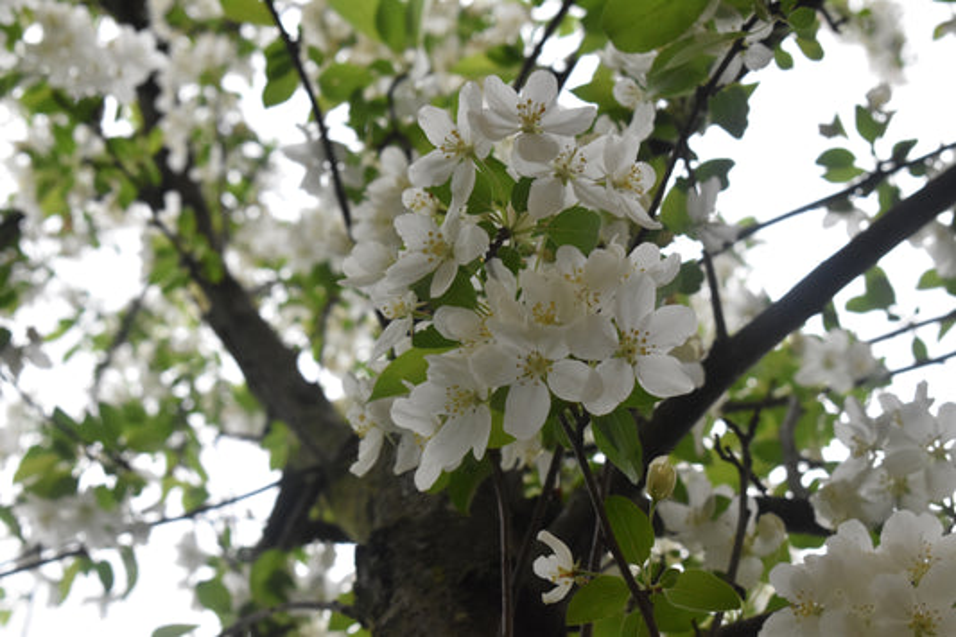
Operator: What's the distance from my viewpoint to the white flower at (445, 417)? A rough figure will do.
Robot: 41 centimetres.
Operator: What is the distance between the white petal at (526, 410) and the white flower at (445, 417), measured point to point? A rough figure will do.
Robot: 4 centimetres.
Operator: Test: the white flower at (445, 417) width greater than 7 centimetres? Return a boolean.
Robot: False
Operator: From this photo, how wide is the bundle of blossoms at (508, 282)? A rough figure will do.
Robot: 12 centimetres.
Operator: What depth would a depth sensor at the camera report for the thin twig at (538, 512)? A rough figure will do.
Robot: 42 centimetres.
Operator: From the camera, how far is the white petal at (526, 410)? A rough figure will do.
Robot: 39 centimetres.
